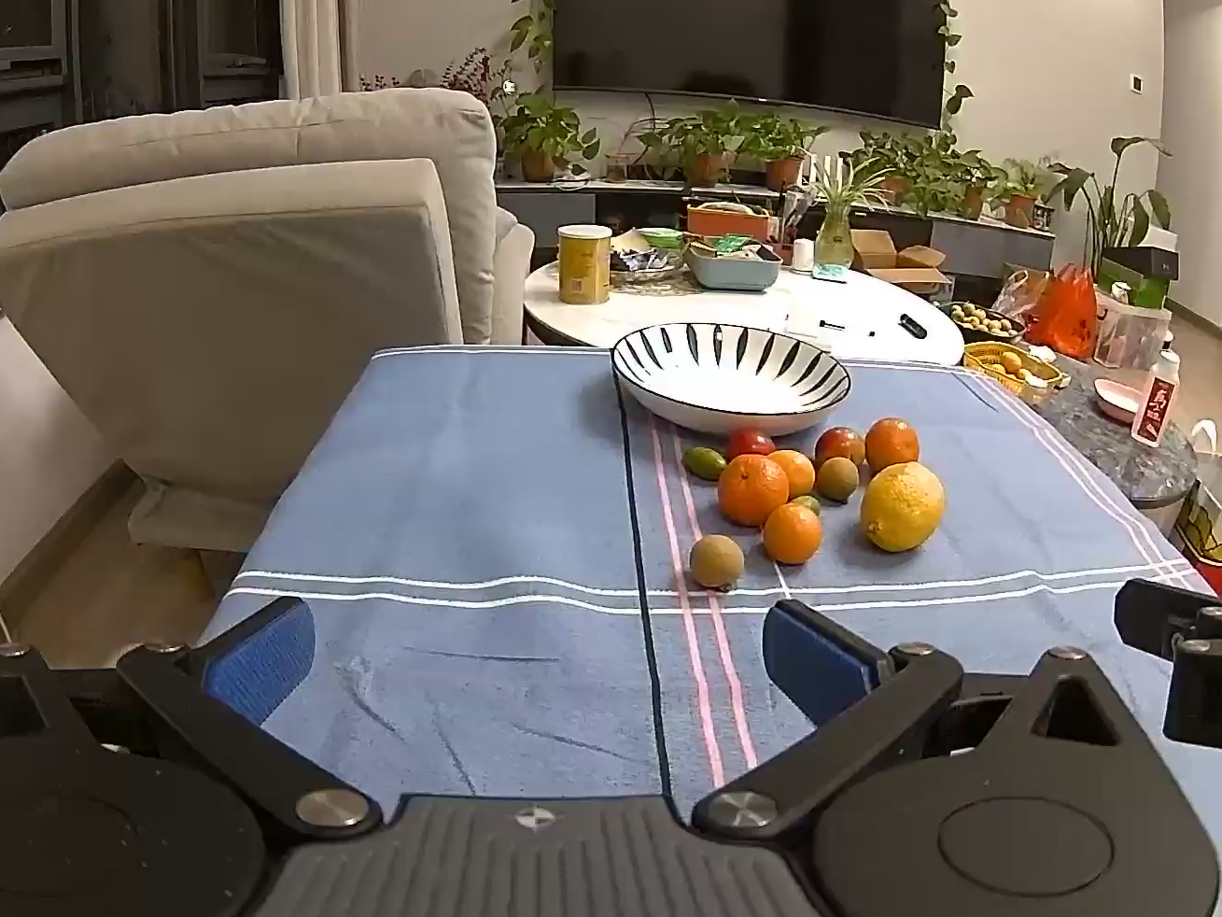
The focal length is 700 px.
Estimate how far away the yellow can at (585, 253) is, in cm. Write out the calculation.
Real size ≈ 12.7 cm
Edge pixels: (585, 225), (585, 303)
Size in the image = 303 - 225 = 78 px
Distance = focal length × real size / size in the image = 700 × 12.7 / 78 = 114.0 cm
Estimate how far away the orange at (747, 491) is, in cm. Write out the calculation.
Real size ≈ 4.2 cm
Edge pixels: (722, 513), (779, 464)
Size in the image = √((779 - 722)² + (513 - 464)²) = 75 px
Distance = focal length × real size / size in the image = 700 × 4.2 / 75 = 39.2 cm
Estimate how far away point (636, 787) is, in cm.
23.2
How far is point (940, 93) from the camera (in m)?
2.32
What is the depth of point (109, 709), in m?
0.08
